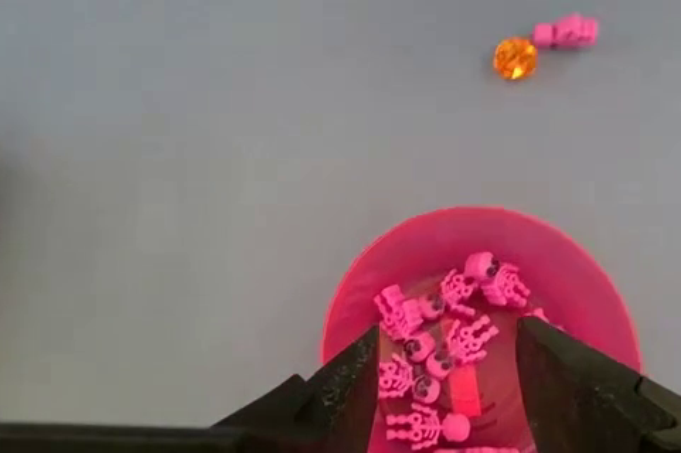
The estimated width of the orange bead seen at (514, 51) is 2.3 cm.
The picture puts the round pink bowl at a depth of 20.0 cm.
